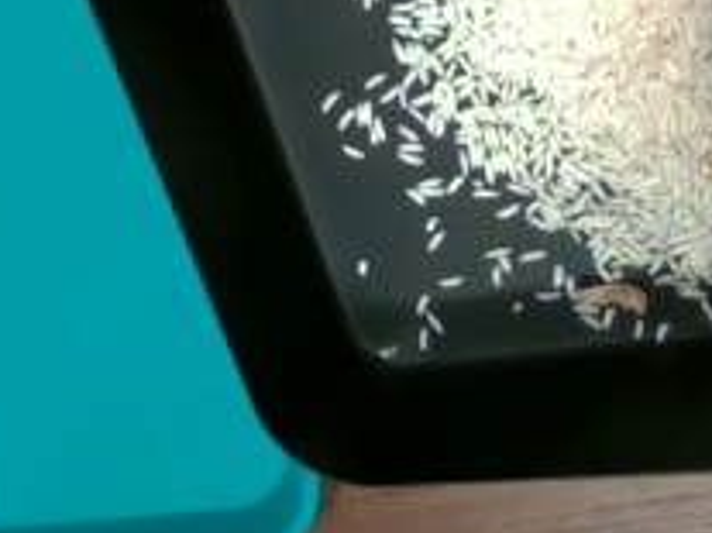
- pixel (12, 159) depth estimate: 0.327 m.
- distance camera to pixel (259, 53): 0.282 m.
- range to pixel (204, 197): 0.272 m.
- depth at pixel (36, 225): 0.335 m.
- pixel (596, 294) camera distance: 0.279 m.
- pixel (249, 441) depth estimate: 0.346 m.
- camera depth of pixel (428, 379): 0.306 m.
